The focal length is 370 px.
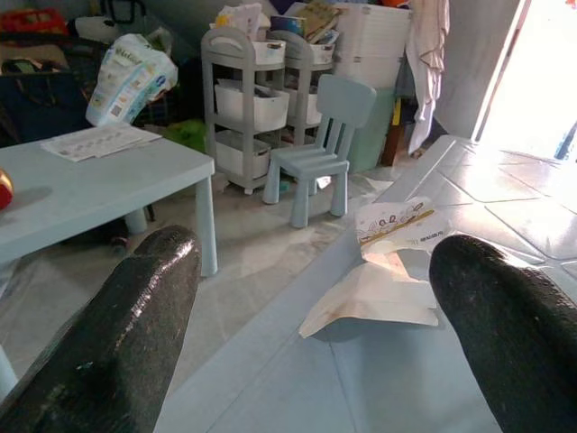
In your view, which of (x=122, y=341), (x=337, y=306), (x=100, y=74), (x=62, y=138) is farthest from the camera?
(x=100, y=74)

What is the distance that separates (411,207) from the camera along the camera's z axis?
279 mm

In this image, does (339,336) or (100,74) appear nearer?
(339,336)

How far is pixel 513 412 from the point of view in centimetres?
7.1

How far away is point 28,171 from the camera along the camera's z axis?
0.959 metres

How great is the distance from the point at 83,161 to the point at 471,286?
115.3 centimetres

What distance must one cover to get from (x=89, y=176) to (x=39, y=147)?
0.920 ft

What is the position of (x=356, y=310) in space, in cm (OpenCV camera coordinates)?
(3.6, 5.2, 20.6)

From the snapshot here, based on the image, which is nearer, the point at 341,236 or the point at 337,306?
the point at 337,306

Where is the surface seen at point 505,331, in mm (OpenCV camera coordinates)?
(42, 23, 73)

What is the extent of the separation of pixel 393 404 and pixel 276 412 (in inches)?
2.32

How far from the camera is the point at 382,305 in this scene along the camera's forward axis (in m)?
0.216

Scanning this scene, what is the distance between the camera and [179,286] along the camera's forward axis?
85 millimetres

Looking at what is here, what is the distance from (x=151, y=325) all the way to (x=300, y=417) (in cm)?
12.8

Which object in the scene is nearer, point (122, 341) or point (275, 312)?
point (122, 341)

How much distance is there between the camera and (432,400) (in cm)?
18.7

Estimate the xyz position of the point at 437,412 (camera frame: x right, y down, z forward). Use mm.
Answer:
(72, 96, 181)

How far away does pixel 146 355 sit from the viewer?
0.069 meters

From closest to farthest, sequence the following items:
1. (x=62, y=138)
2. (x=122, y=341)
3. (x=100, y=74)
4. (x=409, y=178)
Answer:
(x=122, y=341)
(x=409, y=178)
(x=62, y=138)
(x=100, y=74)

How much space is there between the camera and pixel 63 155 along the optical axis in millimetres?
1056

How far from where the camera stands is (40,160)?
1.024 meters

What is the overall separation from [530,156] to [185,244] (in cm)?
70.3

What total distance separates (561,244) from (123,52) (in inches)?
59.55
